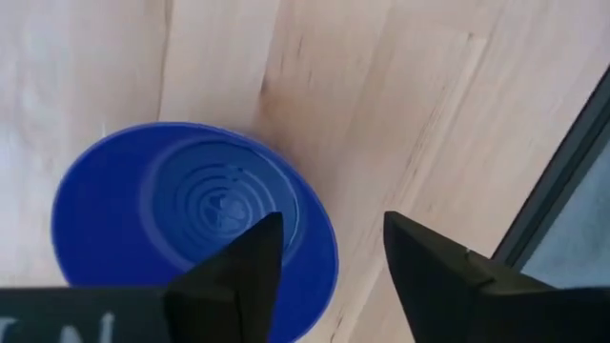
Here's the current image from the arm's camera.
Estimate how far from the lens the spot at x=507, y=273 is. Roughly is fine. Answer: 0.06 m
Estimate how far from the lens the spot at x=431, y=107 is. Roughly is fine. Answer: 0.15 m
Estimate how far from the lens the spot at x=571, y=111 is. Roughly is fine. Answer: 0.15 m
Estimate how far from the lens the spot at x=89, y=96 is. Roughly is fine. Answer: 0.15 m
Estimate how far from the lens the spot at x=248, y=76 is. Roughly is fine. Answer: 0.15 m
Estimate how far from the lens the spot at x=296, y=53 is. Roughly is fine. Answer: 0.14 m
